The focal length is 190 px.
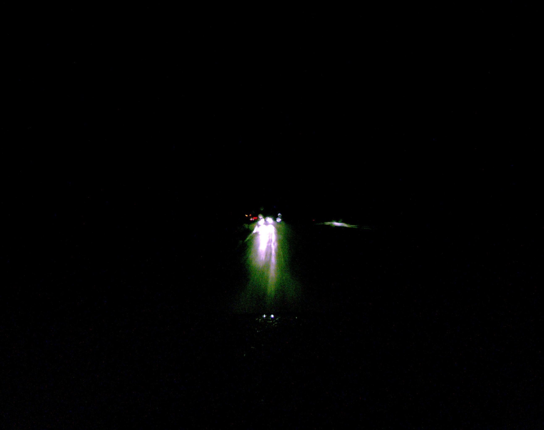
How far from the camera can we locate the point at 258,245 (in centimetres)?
1101

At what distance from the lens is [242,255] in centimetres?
827

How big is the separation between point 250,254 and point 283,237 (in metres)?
5.85

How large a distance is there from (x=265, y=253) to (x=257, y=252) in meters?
0.43

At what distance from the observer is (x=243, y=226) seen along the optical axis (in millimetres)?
22808

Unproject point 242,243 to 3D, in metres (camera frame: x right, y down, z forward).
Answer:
(-1.76, 1.51, 11.14)

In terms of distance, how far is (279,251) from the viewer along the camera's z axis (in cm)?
907

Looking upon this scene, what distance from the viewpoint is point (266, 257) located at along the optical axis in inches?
303

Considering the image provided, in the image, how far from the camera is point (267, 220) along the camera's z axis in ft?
121

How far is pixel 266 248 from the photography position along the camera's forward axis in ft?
32.4

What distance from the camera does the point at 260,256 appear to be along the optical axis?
314 inches

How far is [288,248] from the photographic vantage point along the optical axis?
9.60 meters

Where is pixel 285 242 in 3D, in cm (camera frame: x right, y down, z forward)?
(76, 154, 1165)

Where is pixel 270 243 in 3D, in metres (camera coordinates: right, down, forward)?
(-0.17, 1.56, 11.49)

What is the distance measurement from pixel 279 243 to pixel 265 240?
1.77 m
